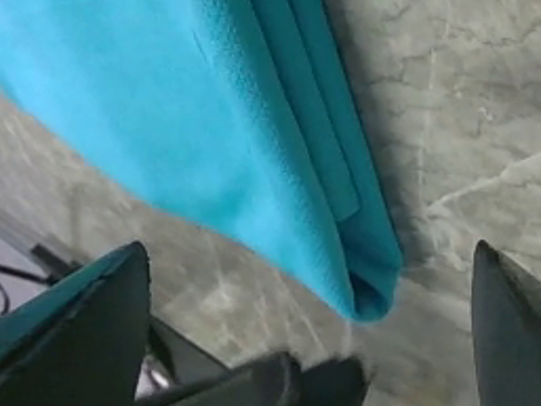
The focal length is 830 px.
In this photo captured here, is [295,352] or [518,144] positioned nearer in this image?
[518,144]

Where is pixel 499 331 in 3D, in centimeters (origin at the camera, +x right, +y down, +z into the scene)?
(3.3, 1.9, 11.8)

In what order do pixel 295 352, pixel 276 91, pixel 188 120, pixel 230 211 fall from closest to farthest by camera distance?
pixel 276 91, pixel 188 120, pixel 230 211, pixel 295 352

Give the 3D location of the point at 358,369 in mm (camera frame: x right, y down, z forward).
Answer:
(28, 53, 265)

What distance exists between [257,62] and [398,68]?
0.031 metres

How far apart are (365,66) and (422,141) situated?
0.072ft

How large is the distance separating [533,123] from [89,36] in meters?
0.131

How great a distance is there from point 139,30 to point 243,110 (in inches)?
1.65

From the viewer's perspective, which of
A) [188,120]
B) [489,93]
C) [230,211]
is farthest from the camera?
[230,211]

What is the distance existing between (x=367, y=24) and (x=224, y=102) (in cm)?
4.2

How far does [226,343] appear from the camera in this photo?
0.475 meters

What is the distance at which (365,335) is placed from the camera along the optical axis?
30.0 centimetres

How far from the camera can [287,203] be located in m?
0.203

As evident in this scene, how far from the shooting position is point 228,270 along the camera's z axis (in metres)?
0.374

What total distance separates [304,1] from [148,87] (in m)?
0.069

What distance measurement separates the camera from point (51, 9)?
0.239 m

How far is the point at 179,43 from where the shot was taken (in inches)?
7.81

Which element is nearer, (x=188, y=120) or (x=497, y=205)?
(x=497, y=205)

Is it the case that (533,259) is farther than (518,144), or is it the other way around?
(533,259)

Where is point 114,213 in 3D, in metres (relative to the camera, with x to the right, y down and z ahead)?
(-0.084, 0.005, 0.463)

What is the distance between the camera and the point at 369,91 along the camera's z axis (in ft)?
0.628

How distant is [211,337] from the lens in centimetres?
49.1

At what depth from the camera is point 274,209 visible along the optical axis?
0.213 m
